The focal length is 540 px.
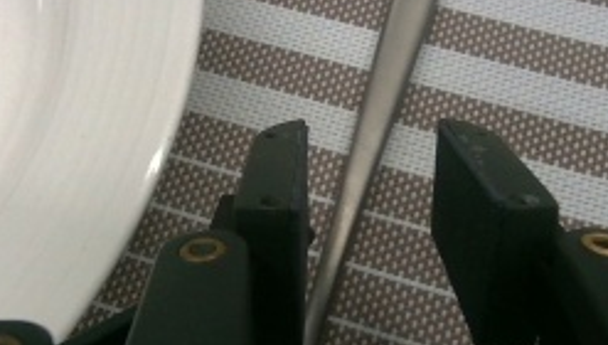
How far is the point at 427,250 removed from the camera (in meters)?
0.12

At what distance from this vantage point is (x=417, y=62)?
135 millimetres

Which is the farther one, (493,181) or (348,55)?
(348,55)

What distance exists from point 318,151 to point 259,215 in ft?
0.19

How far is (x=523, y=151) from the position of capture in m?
0.13

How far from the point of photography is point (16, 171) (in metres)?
0.12

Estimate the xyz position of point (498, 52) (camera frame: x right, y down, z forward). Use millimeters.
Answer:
(50, -30, 134)

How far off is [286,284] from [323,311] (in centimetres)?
4.8

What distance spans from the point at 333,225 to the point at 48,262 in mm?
60

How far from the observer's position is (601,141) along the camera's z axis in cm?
12.6

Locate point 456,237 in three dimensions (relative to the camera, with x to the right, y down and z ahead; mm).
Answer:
(25, 11, 87)

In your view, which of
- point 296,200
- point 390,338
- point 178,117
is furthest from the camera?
point 390,338

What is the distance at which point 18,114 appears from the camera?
0.13 metres

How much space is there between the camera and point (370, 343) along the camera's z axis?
11.9 centimetres

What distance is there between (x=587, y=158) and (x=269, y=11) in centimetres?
8.8

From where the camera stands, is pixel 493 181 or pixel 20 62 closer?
pixel 493 181

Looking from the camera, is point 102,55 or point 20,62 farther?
point 20,62

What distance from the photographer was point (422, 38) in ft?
0.44

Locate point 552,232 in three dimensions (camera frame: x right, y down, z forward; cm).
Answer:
(3.4, 0.8, 7.2)

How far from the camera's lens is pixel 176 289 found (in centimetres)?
6.4

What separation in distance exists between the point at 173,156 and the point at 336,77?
0.147 feet

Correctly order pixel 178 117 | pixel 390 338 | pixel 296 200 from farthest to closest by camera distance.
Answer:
pixel 390 338 > pixel 178 117 > pixel 296 200

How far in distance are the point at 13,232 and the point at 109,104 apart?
0.097ft
